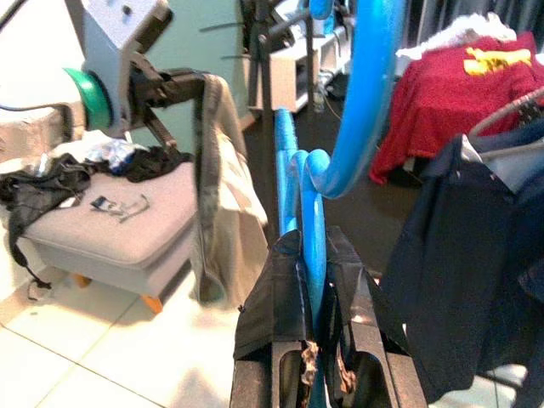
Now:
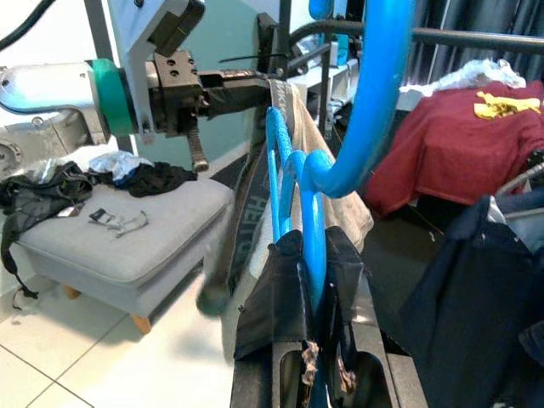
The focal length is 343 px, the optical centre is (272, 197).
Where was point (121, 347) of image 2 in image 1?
[136, 327]
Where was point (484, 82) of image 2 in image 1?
[473, 38]
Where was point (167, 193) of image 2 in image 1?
[165, 175]
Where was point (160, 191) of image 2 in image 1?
[157, 174]
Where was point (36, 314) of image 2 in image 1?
[52, 303]
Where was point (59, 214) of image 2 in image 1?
[61, 205]
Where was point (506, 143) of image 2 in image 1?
[497, 98]
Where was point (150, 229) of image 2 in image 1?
[151, 212]
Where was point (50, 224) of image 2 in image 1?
[54, 215]
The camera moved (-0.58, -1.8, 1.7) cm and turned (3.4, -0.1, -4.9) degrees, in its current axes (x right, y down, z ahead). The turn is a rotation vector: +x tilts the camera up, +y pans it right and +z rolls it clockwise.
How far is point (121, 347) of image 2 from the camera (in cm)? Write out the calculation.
In image 1: (136, 327)
Lens distortion: small
Corrected for the turn = (136, 327) rotated by (-3.4, 0.1, 4.9) degrees = (122, 338)
Disparity in y = 338 - 347 = -9 px, too small to triangulate
Estimated depth ~ 95.2 cm
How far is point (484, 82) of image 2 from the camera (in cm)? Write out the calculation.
In image 1: (473, 38)
Lens distortion: small
Corrected for the turn = (473, 38) rotated by (-3.4, 0.1, 4.9) degrees = (481, 79)
Disparity in x = 481 - 484 = -3 px, too small to triangulate
Estimated depth ~ 157.7 cm
